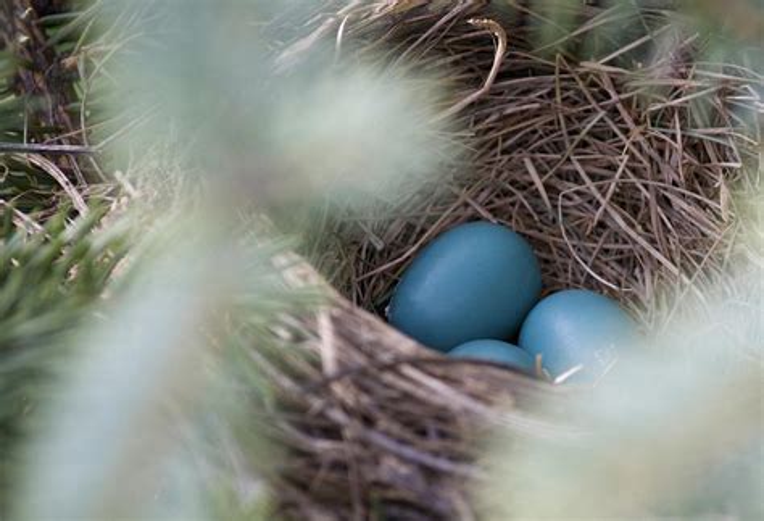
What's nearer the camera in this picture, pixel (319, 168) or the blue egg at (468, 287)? Pixel (319, 168).
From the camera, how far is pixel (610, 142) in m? 0.267 m.
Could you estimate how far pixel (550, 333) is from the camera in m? 0.246 m.
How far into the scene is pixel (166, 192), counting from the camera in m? 0.220 m.
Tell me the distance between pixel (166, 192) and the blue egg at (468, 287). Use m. 0.059 m.
